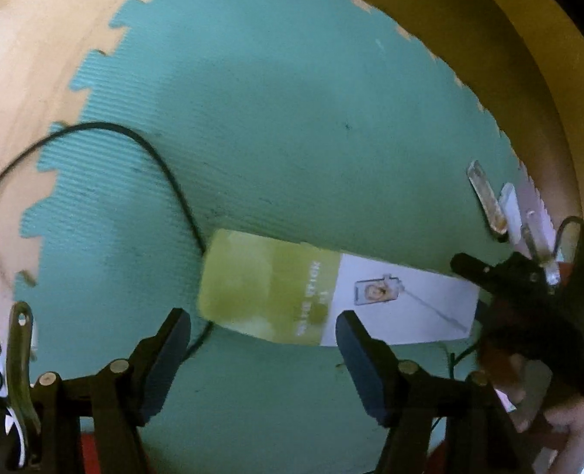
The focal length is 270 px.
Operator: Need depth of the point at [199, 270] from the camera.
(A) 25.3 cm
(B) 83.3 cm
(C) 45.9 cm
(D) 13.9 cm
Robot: (D) 13.9 cm
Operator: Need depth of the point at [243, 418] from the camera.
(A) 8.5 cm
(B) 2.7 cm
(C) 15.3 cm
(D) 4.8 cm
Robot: (C) 15.3 cm
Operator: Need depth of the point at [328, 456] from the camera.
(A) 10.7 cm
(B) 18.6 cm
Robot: (B) 18.6 cm
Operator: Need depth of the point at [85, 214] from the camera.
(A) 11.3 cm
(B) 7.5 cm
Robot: (A) 11.3 cm
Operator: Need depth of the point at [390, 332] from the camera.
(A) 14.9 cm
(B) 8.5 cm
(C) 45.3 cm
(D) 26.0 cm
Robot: (A) 14.9 cm
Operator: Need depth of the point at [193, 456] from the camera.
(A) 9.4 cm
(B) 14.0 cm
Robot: (B) 14.0 cm
